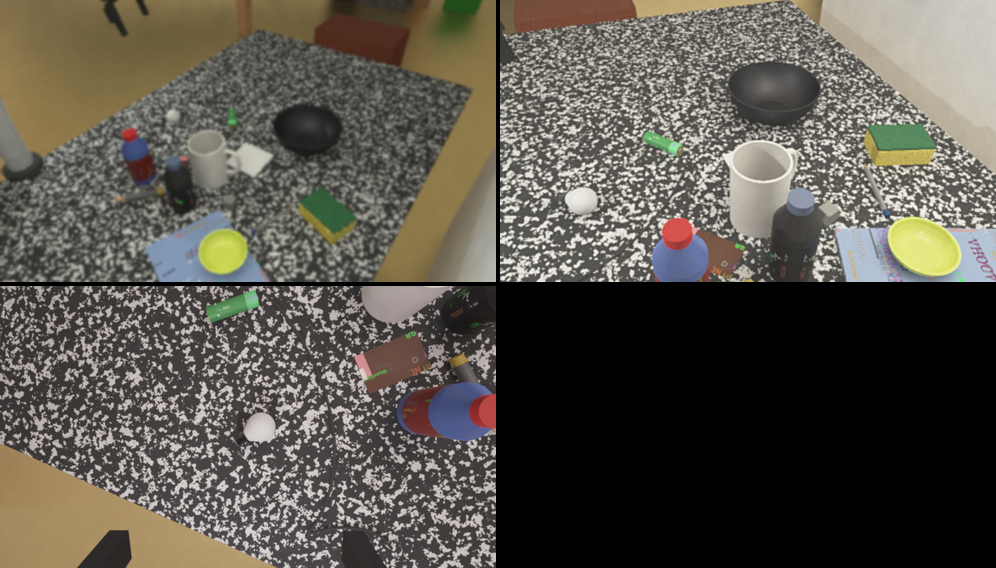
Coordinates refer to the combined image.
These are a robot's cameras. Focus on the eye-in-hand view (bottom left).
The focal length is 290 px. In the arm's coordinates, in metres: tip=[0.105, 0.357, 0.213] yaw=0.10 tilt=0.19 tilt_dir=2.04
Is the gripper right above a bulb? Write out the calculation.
Bulb: at (256, 429)
Spot straight below the gripper: (264, 454)
Gap right in the picture ≈ -0.006 m
Gap up in the picture ≈ 0.037 m
Picture right, in the arm's axes = (cos(yaw), sin(yaw)) = (cos(0.10), sin(0.10)) = (0.995, 0.100)
Picture up, in the arm's axes = (-sin(yaw), cos(yaw)) = (-0.100, 0.995)
Move = gap right * picture right + gap up * picture up = -0.006 * (0.995, 0.100) + 0.037 * (-0.100, 0.995) = (-0.010, 0.036) m
New position = tip + move = (0.105, 0.357) + (-0.010, 0.036) = (0.095, 0.393) m
Length of the move = sqrt((-0.010)^2 + 0.036^2) = 0.037 m
Lined up (within 0.02 m)? 0.037 >= 0.02, so no
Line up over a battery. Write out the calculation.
Battery: at (232, 305)
Spot straight below the gripper: (264, 454)
Gap right in the picture ≈ -0.038 m
Gap up in the picture ≈ 0.199 m
Picture right, in the arm's axes = (cos(yaw), sin(yaw)) = (cos(0.10), sin(0.10)) = (0.995, 0.100)
Picture up, in the arm's axes = (-sin(yaw), cos(yaw)) = (-0.100, 0.995)
Move = gap right * picture right + gap up * picture up = -0.038 * (0.995, 0.100) + 0.199 * (-0.100, 0.995) = (-0.058, 0.194) m
New position = tip + move = (0.105, 0.357) + (-0.058, 0.194) = (0.047, 0.551) m
Length of the move = sqrt((-0.058)^2 + 0.194^2) = 0.202 m
Already lined up (within 0.02 m)? 0.202 >= 0.02, so no
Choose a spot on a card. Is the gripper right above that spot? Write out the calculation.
Card: at (392, 362)
Spot straight below the gripper: (264, 454)
Gap right in the picture ≈ 0.172 m
Gap up in the picture ≈ 0.124 m
Picture right, in the arm's axes = (cos(yaw), sin(yaw)) = (cos(0.10), sin(0.10)) = (0.995, 0.100)
Picture up, in the arm's axes = (-sin(yaw), cos(yaw)) = (-0.100, 0.995)
Move = gap right * picture right + gap up * picture up = 0.172 * (0.995, 0.100) + 0.124 * (-0.100, 0.995) = (0.159, 0.141) m
New position = tip + move = (0.105, 0.357) + (0.159, 0.141) = (0.264, 0.498) m
Length of the move = sqrt(0.159^2 + 0.141^2) = 0.213 m
Lined up (within 0.02 m)? 0.213 >= 0.02, so no
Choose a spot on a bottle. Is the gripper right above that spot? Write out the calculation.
Bottle: at (449, 411)
Spot straight below the gripper: (264, 454)
Gap right in the picture ≈ 0.187 m
Gap up in the picture ≈ 0.058 m
Picture right, in the arm's axes = (cos(yaw), sin(yaw)) = (cos(0.10), sin(0.10)) = (0.995, 0.100)
Picture up, in the arm's axes = (-sin(yaw), cos(yaw)) = (-0.100, 0.995)
Move = gap right * picture right + gap up * picture up = 0.187 * (0.995, 0.100) + 0.058 * (-0.100, 0.995) = (0.180, 0.076) m
New position = tip + move = (0.105, 0.357) + (0.180, 0.076) = (0.285, 0.433) m
Length of the move = sqrt(0.180^2 + 0.076^2) = 0.195 m
Lined up (within 0.02 m)? 0.195 >= 0.02, so no
